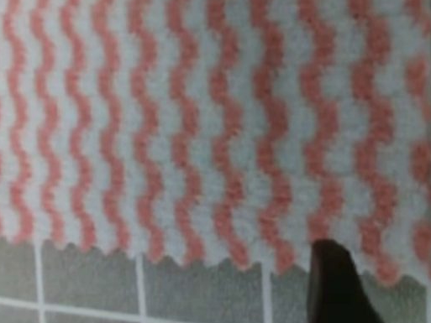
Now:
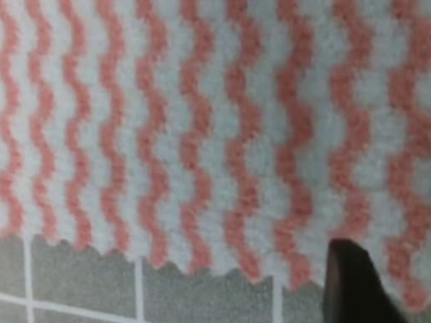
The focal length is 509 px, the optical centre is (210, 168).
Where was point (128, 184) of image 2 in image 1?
[126, 186]
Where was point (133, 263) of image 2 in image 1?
[134, 260]
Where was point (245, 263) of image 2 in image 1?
[235, 252]
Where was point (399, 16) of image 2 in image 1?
[356, 16]
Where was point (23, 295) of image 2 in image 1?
[35, 300]
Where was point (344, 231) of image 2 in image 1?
[320, 214]
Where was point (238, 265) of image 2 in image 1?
[228, 255]
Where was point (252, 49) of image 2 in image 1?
[231, 54]
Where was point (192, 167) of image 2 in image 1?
[183, 165]
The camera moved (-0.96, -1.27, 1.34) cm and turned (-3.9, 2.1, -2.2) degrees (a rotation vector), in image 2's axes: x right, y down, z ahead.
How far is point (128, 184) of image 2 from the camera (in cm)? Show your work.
In image 1: (126, 186)
Lens distortion: small
Without the rotation = (126, 186) rotated by (3.9, -2.1, 2.2) degrees = (107, 148)
Disparity in y = 148 - 184 = -36 px
Pixels from centre = 148 - 168 = -20 px
Depth = (focal length * move down - pixels from centre * move ahead) / disparity = (509 * (-1.27) - (-20) * 1.34) / (-36) = (-646.43 - (-26.8)) / (-36) = -619.63 / (-36) = 17.2 cm
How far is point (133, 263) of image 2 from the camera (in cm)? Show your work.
In image 1: (134, 260)
Lens distortion: small
Without the rotation = (134, 260) rotated by (3.9, -2.1, 2.2) degrees = (113, 222)
Disparity in y = 222 - 263 = -41 px
Pixels from centre = 222 - 168 = 54 px
Depth = (focal length * move down - pixels from centre * move ahead) / disparity = (509 * (-1.27) - 54 * 1.34) / (-41) = (-646.43 - 72.36) / (-41) = -718.79 / (-41) = 17.5 cm
